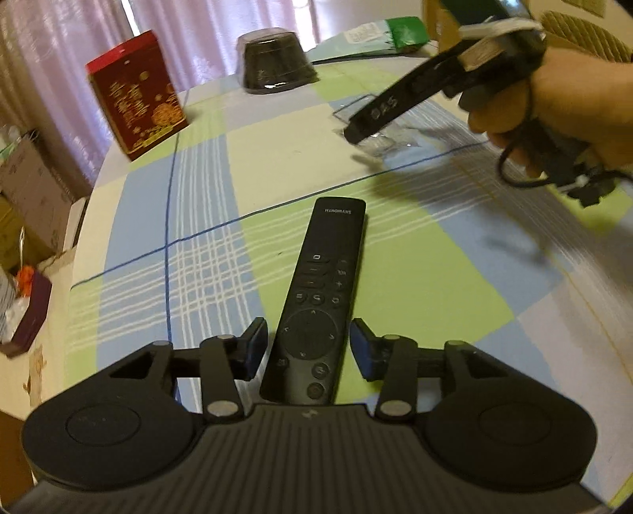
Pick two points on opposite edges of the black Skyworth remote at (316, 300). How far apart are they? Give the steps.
Real size ≈ 3.5 cm
Opposite edges: (288, 294), (350, 308)
Size in the image = sqrt((350 - 288)^2 + (308 - 294)^2) = 64 px
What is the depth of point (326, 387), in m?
0.132
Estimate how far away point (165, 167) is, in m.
0.326
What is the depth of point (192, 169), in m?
0.311
